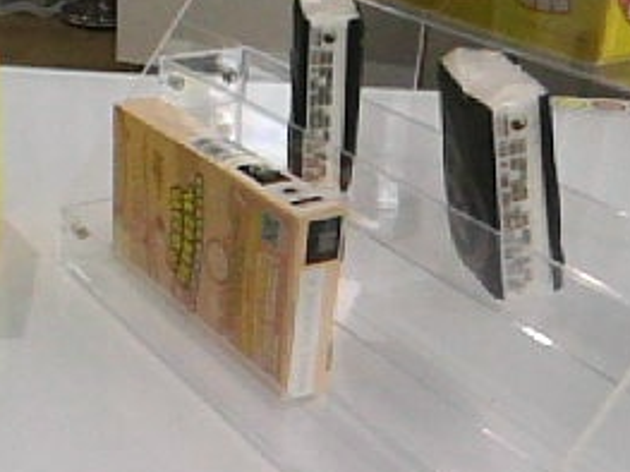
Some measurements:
(1) Estimate how far from the lens the point at column 228, row 391 is.
Solution: I'd say 49.2 centimetres.
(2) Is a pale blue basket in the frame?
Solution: no
(3) Give the depth of the point at column 247, row 327 relative to the camera.
Solution: Estimated at 48.9 centimetres.
